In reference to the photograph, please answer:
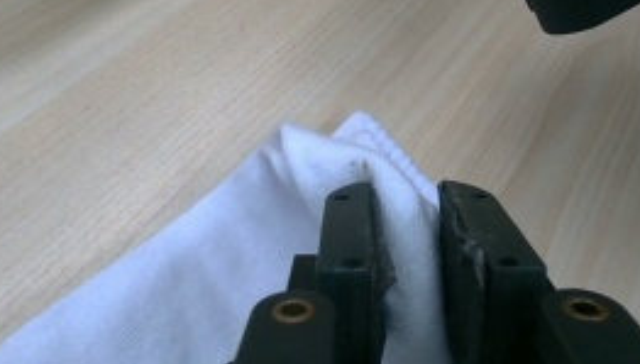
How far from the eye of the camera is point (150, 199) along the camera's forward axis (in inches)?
5.67

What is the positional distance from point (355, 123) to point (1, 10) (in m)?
0.106

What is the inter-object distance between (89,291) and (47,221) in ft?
0.069

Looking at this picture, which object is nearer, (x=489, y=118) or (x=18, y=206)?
(x=18, y=206)

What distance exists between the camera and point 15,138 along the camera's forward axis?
0.467 ft

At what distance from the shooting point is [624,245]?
6.90 inches

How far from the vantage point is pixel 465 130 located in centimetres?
18.2

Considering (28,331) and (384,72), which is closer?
(28,331)

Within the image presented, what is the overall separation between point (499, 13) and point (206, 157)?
136mm

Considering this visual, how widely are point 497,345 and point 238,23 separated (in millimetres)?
140

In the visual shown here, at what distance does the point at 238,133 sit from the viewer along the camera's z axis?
0.522 feet

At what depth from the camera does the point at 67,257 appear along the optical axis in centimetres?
13.3

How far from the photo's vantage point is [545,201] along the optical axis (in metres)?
0.177

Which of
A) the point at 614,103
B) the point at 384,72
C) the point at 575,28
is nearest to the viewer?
the point at 575,28

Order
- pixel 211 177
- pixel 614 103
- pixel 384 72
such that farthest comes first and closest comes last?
pixel 614 103
pixel 384 72
pixel 211 177

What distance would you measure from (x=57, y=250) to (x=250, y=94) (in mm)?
69

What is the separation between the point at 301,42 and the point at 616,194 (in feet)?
0.410

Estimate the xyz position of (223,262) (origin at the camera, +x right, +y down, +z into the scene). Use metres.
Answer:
(-0.025, 0.021, 0.141)

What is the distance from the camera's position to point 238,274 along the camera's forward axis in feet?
0.460

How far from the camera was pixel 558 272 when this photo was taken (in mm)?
166

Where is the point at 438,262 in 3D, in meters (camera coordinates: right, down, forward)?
(0.021, 0.014, 0.090)

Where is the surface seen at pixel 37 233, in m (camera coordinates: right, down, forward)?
(-0.068, 0.012, 0.134)

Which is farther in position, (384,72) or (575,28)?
(384,72)
